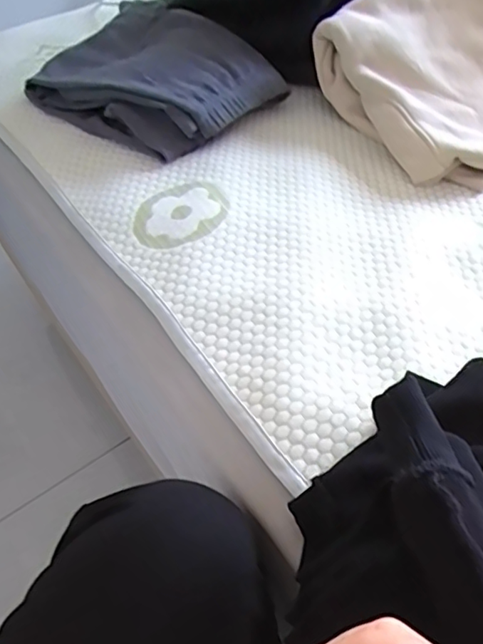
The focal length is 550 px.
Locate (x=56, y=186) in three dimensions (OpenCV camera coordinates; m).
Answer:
(-0.207, -0.152, 0.625)

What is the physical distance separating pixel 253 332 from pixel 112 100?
0.34 meters

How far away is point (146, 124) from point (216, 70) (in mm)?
113

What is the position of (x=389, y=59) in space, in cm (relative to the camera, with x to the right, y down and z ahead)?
(16.6, -29.5, 63.3)

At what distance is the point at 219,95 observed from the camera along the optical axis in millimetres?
634

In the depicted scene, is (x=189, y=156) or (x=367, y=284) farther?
(x=189, y=156)

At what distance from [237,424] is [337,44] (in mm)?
466

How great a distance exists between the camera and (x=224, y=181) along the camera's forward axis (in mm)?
606

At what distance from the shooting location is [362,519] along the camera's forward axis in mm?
339

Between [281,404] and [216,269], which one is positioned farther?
[216,269]

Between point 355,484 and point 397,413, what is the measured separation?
3.29 inches

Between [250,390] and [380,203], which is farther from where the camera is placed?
[380,203]

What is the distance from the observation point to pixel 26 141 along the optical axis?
0.72 meters

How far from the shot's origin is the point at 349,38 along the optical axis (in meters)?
0.62

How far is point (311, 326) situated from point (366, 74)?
330mm

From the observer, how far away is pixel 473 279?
0.51m

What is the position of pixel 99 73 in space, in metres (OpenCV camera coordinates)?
(-0.171, -0.300, 0.677)

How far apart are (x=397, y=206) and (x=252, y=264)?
0.17 metres

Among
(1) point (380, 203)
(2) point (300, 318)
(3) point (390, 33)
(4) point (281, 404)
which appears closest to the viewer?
(4) point (281, 404)

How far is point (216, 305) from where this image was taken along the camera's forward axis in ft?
1.60

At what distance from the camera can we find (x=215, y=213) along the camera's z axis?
0.56 m

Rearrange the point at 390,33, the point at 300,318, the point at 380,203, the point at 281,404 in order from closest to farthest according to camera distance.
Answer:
the point at 281,404
the point at 300,318
the point at 380,203
the point at 390,33

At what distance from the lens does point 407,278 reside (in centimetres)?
50.5
